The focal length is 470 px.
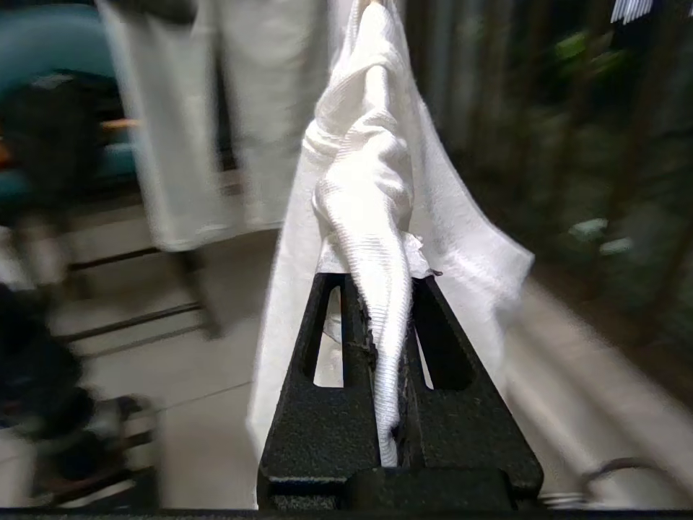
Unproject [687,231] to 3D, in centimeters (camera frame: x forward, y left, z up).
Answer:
(67.9, -48.4, 4.1)

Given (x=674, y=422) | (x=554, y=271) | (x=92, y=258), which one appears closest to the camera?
(x=674, y=422)

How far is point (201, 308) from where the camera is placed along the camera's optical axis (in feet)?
4.60

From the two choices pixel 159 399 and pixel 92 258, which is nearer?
pixel 159 399

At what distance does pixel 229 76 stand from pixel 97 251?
3.593 ft

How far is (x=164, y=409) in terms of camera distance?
1.12 metres

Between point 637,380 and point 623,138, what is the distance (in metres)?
0.38

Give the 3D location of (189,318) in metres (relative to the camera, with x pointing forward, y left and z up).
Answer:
(1.372, 0.470, -0.173)

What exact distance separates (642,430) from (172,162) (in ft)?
2.98

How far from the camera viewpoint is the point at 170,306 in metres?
1.46

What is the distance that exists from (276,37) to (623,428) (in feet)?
2.68

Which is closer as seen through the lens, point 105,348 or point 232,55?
point 232,55

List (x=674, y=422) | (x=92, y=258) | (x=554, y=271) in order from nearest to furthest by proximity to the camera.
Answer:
(x=674, y=422), (x=554, y=271), (x=92, y=258)

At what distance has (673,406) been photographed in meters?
0.69

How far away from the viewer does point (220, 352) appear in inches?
49.32

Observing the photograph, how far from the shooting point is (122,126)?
1.02 metres

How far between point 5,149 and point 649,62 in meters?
1.15

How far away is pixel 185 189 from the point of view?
943 millimetres

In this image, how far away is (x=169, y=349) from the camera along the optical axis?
1.27 m

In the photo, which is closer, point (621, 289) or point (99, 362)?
point (621, 289)

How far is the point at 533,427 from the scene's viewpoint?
36.37 inches

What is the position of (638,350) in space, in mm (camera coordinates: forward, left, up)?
(742, -454, -142)

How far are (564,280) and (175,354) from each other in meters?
0.98
